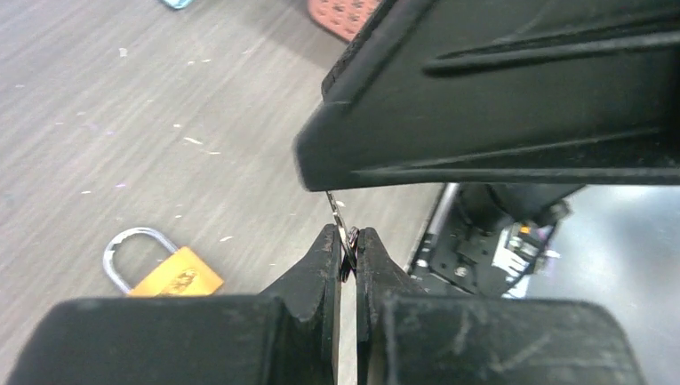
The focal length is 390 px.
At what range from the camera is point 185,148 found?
40.6 cm

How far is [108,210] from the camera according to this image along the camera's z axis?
364mm

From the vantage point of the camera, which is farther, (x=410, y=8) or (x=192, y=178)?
(x=192, y=178)

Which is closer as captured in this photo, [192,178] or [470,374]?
[470,374]

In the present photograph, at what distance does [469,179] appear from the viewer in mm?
79

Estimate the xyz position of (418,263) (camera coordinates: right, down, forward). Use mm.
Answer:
(85, 77, 416)

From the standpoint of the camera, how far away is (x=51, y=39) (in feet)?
1.38

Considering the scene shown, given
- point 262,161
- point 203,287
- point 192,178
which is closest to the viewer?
point 203,287

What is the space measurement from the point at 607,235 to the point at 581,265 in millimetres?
71

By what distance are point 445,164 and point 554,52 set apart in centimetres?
2.8

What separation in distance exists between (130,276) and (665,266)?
0.65m

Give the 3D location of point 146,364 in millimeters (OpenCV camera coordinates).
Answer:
(-15, 14, 31)

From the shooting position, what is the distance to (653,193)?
550mm

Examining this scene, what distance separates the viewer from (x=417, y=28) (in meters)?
0.07

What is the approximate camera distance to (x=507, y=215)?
391mm

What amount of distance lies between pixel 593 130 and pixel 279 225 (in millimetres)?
346

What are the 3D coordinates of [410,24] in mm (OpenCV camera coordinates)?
(12, -29, 66)

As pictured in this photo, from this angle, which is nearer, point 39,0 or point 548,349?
point 548,349

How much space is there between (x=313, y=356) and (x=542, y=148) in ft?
0.19

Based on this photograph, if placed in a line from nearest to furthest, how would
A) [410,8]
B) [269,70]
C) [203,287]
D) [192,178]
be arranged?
[410,8], [203,287], [192,178], [269,70]

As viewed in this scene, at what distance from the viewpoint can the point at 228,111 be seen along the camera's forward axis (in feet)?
1.43

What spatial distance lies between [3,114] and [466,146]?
1.525 feet

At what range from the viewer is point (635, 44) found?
0.06 m
